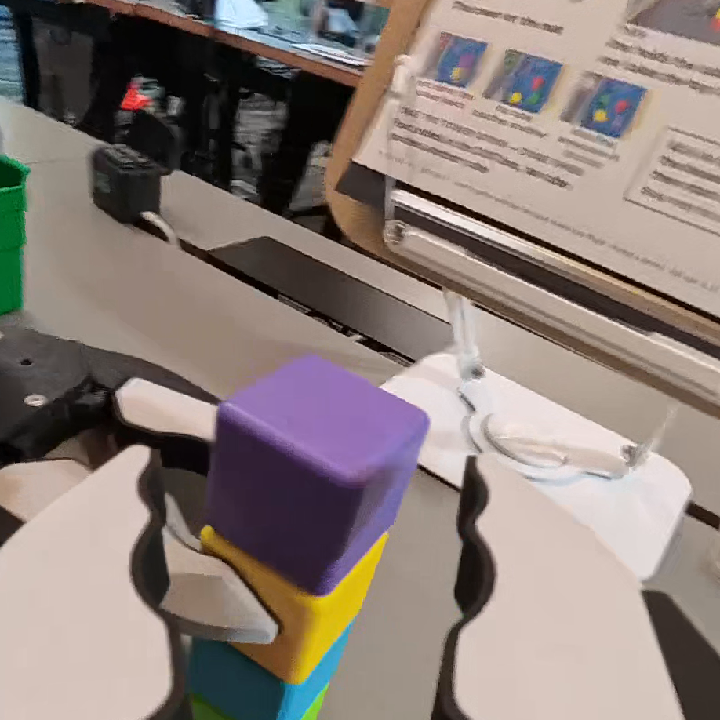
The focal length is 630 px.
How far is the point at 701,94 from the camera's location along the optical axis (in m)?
0.33

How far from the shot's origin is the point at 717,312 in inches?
12.21

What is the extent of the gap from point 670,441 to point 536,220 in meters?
0.29

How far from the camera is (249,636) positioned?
0.16 metres

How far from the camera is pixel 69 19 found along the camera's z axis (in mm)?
2470

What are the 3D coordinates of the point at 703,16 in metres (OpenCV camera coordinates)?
(0.151, -0.145, 0.335)

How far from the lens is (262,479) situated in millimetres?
146

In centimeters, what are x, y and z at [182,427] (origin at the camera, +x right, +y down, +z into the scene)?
(-6.2, 2.6, 21.2)

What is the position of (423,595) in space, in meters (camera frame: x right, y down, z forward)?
(0.033, 0.131, 0.327)

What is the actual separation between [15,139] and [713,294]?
0.83m

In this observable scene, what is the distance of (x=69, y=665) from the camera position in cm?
6.9

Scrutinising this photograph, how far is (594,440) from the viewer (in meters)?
0.51

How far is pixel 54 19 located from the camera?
2.52 metres

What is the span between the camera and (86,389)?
21.9cm
